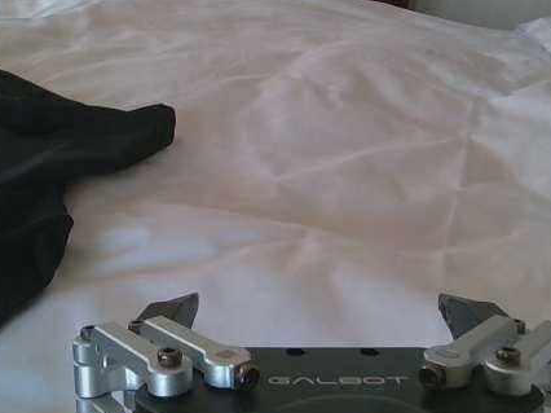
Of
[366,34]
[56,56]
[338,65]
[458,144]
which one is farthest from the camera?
[366,34]

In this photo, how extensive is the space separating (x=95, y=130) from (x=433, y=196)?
306mm

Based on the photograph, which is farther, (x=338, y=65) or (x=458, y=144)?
(x=338, y=65)

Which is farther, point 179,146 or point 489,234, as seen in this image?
point 179,146

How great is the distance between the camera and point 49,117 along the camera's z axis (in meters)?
0.46

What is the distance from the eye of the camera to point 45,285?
29.4 cm

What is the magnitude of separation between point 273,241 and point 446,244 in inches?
5.71

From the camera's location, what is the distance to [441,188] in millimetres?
465

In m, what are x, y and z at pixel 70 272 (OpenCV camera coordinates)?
(-0.123, 0.040, 0.311)

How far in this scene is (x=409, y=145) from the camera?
53.5 cm

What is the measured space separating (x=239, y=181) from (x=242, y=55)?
340 millimetres

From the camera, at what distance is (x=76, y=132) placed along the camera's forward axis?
1.449 ft

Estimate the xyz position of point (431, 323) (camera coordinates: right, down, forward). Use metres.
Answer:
(0.092, 0.069, 0.297)

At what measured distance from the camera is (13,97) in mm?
458

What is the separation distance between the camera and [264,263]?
321 mm

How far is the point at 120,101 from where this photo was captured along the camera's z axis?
545 millimetres

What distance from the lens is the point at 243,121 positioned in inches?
21.47

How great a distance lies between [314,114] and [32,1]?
619 mm

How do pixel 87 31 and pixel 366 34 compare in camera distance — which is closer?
pixel 87 31

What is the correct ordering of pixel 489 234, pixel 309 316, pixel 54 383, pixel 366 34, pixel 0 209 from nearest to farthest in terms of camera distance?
1. pixel 54 383
2. pixel 309 316
3. pixel 0 209
4. pixel 489 234
5. pixel 366 34

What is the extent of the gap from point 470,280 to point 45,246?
0.28 metres

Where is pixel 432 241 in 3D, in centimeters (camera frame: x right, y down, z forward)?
(12.4, 2.7, 39.5)

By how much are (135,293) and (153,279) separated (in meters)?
0.01
